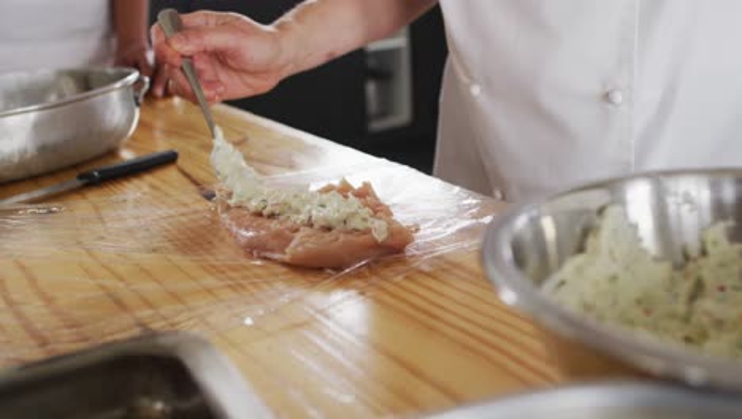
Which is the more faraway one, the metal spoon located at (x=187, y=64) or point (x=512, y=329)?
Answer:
the metal spoon located at (x=187, y=64)
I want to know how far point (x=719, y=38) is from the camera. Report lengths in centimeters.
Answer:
111.2 cm
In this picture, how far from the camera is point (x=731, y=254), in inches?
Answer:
33.2 in
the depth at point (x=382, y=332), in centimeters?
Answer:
92.7 cm
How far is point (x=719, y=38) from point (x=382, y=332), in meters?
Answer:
0.407 m
